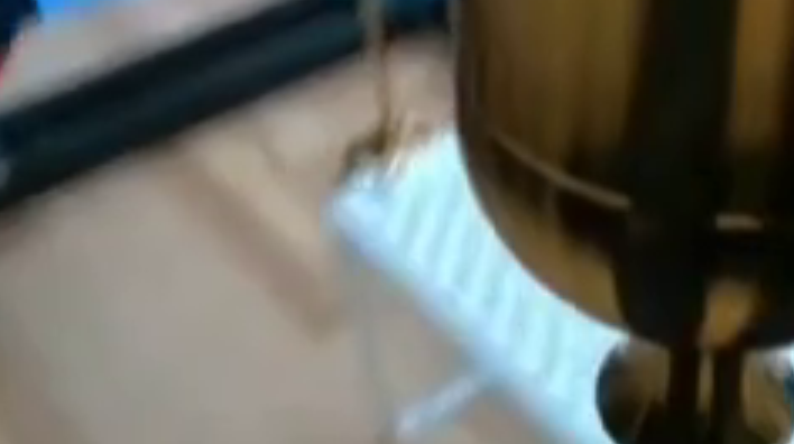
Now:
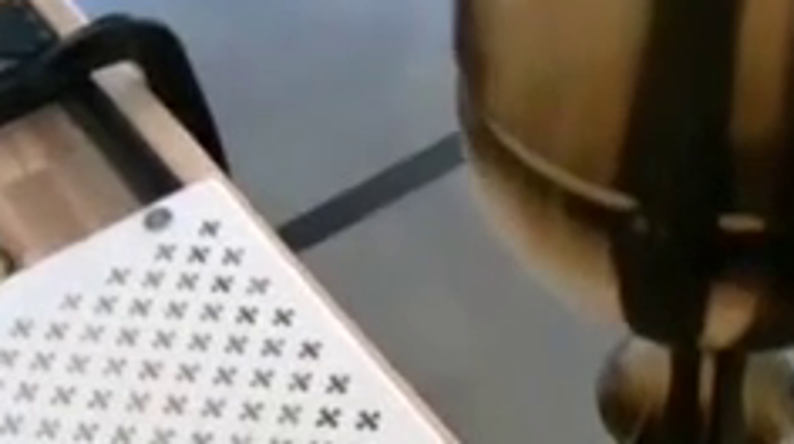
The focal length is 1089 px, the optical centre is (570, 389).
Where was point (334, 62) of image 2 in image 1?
hidden
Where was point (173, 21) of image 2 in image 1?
hidden
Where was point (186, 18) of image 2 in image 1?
hidden
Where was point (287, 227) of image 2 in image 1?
hidden
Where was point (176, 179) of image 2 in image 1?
hidden
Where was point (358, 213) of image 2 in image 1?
hidden
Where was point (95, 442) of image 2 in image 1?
hidden
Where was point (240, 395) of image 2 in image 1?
out of view
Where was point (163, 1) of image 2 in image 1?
hidden
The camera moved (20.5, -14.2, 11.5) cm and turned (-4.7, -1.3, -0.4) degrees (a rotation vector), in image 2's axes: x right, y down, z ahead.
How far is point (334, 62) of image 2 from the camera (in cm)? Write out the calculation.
Match in image 1: hidden, so can't triangulate
Estimated depth ≈ 195.9 cm
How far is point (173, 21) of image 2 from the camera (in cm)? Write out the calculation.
Match in image 1: hidden, so can't triangulate
Estimated depth ≈ 205.0 cm
